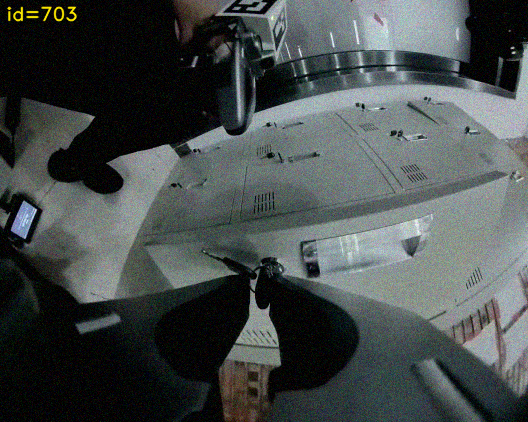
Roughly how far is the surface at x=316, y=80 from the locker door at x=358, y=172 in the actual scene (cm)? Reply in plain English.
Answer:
Approximately 59.9 centimeters.
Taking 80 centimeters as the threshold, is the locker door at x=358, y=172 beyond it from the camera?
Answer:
No
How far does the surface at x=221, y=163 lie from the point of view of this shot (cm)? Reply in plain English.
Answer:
66.2 centimeters from the camera.
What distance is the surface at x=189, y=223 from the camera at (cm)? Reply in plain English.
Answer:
49.1 centimeters or so.
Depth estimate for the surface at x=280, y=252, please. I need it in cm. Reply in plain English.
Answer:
It's about 35.0 centimeters away.
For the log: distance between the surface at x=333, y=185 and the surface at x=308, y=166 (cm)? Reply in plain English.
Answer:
Around 11.9 centimeters.
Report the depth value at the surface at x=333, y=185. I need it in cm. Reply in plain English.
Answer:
About 40.7 centimeters.
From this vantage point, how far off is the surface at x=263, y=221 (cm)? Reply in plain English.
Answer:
Somewhere near 40.2 centimeters.
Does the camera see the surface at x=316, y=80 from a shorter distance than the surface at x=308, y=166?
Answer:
No
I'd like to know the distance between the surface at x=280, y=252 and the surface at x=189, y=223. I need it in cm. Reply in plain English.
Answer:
Approximately 33.3 centimeters.
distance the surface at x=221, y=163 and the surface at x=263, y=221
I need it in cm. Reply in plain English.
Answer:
The distance is about 40.8 centimeters.
